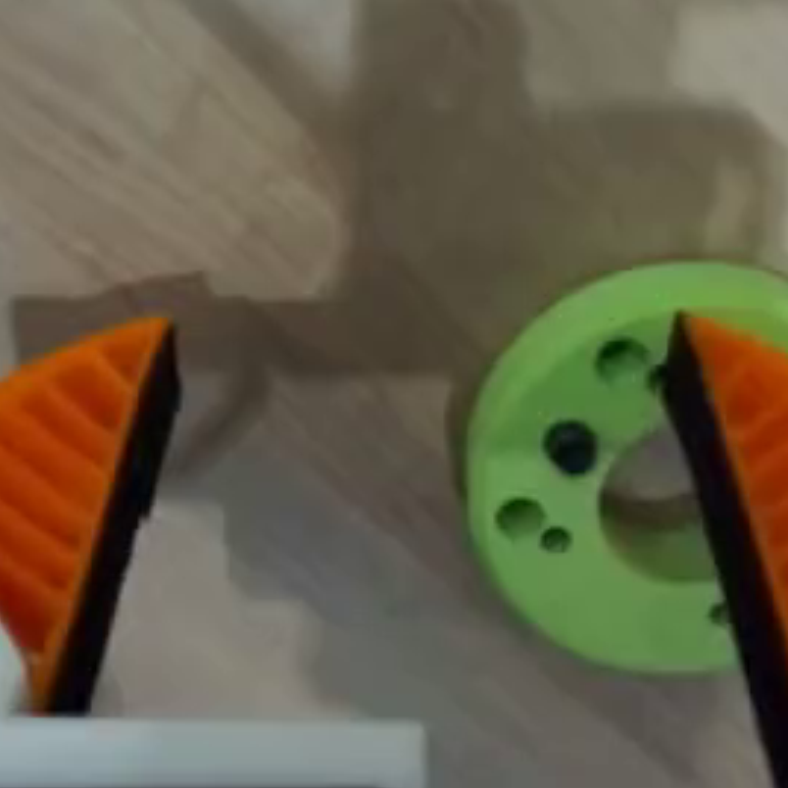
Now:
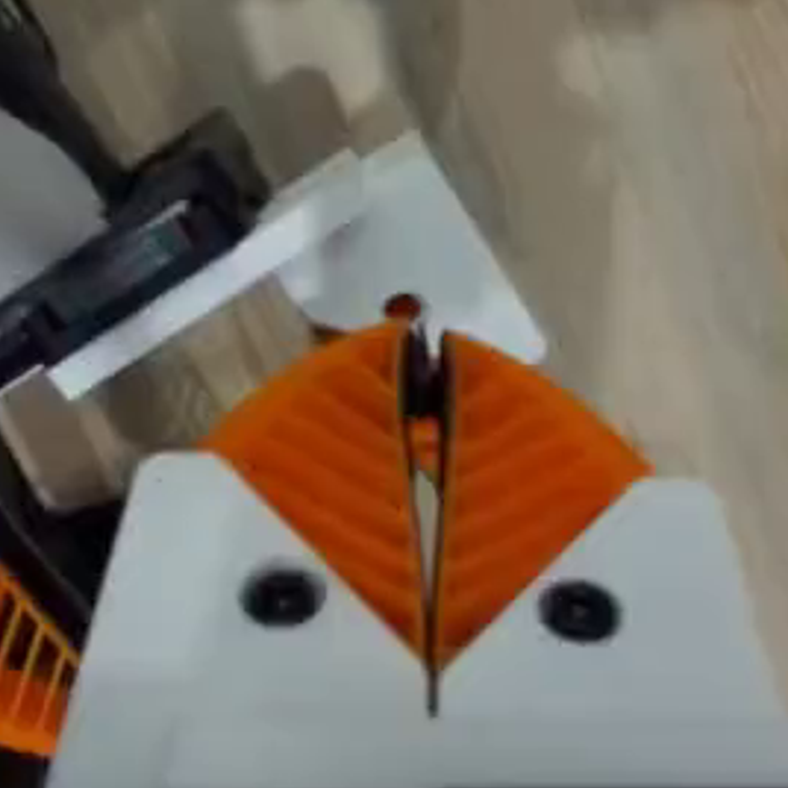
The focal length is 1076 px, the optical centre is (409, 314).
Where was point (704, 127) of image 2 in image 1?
hidden
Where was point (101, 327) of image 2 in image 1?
moved
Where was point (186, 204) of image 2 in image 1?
moved
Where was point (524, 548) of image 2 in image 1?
on the gripper
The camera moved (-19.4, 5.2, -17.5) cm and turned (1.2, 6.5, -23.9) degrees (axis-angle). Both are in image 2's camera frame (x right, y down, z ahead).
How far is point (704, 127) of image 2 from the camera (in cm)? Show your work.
Match in image 1: hidden, so can't triangulate
Depth: about 38.9 cm
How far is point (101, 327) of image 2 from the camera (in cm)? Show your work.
Match in image 1: it moved, so can't triangulate
Depth: about 20.8 cm
